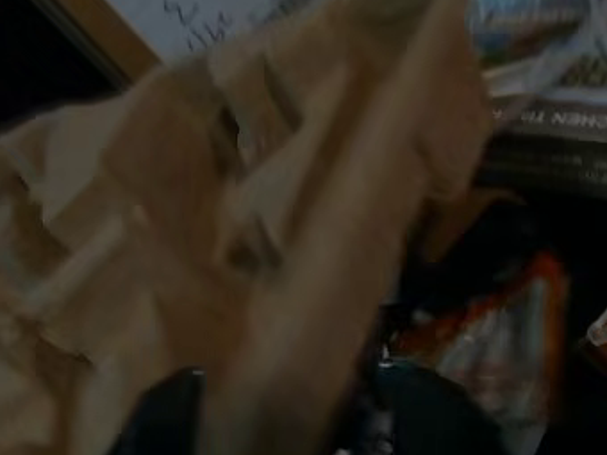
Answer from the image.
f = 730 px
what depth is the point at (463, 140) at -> 6.4 inches, roughly.
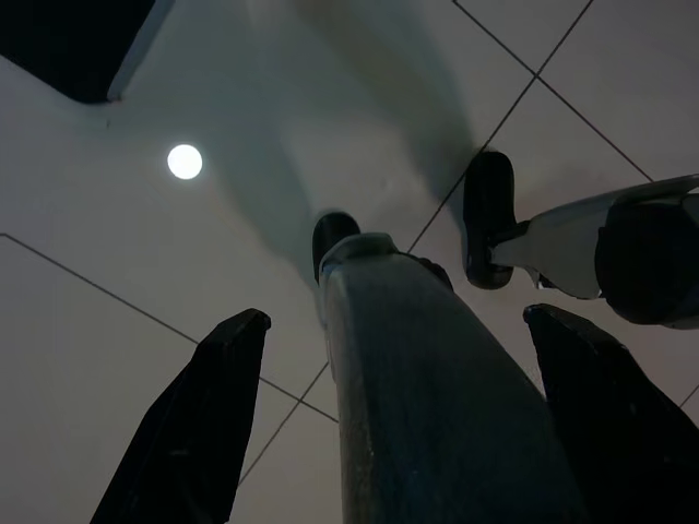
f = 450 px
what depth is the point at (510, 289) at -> 25.6 inches, roughly.
